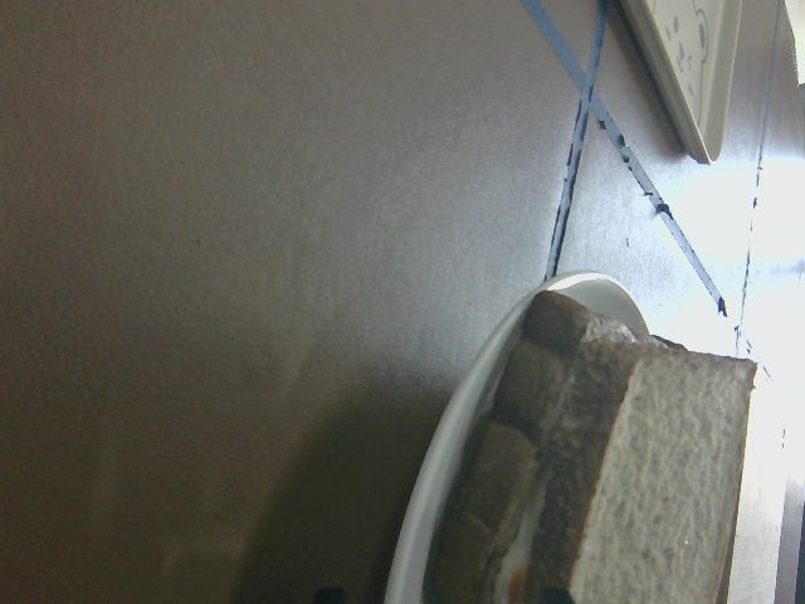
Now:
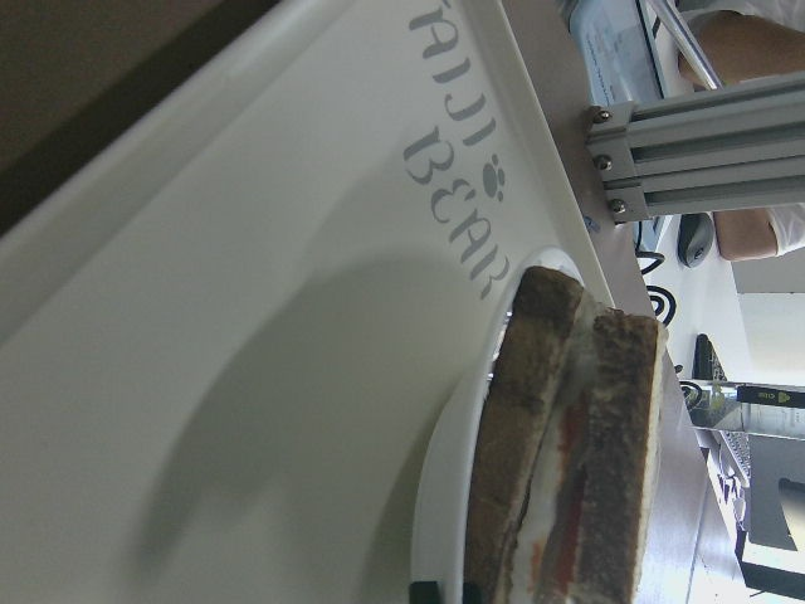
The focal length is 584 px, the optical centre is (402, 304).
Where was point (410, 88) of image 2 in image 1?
out of view
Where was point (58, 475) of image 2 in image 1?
out of view
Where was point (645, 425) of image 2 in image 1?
moved
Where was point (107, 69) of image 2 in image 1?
out of view
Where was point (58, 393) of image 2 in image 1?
out of view
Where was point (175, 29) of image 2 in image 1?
out of view
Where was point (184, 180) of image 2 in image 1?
out of view
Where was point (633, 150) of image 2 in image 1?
out of view
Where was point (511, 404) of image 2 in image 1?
moved
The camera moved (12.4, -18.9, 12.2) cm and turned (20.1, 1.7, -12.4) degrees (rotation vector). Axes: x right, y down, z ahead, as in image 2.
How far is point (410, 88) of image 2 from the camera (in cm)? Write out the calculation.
Same point in image 1: out of view, so can't triangulate
Depth by eye ≈ 21.0 cm
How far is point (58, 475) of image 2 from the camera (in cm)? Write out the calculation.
Same point in image 1: out of view, so can't triangulate
Depth by eye ≈ 11.9 cm
